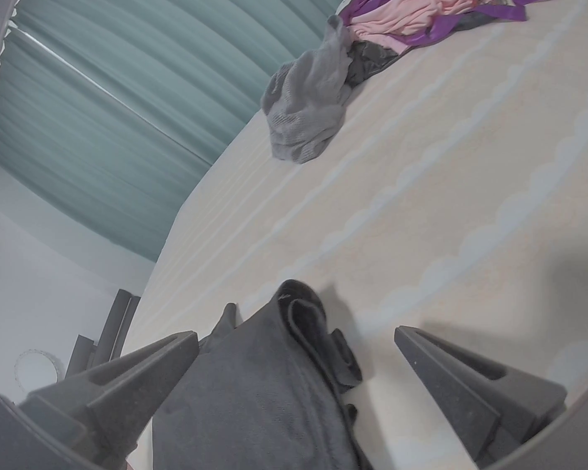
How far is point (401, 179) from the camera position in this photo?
157 mm

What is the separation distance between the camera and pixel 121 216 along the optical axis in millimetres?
1814

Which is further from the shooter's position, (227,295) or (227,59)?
(227,59)

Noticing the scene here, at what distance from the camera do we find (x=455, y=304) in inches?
3.65

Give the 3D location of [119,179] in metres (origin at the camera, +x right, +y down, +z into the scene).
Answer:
(-1.542, -0.483, 1.541)

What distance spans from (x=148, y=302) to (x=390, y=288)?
2.930 ft

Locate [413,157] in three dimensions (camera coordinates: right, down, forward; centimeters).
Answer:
(9.8, -6.3, 15.6)

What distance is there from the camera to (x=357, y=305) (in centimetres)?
13.7

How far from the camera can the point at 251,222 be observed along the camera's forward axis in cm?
33.0

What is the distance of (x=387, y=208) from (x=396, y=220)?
1.5 centimetres

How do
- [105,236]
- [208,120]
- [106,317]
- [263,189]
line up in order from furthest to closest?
[105,236] > [106,317] > [208,120] > [263,189]

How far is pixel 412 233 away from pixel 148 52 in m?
1.760

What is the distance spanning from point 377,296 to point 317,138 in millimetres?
211

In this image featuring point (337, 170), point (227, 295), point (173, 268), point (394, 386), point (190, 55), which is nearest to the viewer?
point (394, 386)

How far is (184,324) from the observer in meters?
0.340

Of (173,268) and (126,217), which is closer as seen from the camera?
(173,268)

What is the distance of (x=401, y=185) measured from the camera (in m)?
0.155

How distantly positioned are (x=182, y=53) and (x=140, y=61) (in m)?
0.310

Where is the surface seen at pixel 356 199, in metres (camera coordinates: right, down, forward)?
(0.055, -0.031, 0.185)

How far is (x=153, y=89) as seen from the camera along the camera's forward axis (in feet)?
3.678

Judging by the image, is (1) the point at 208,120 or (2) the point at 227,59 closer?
(2) the point at 227,59

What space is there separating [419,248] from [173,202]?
2047mm

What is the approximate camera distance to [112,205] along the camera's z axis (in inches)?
67.35
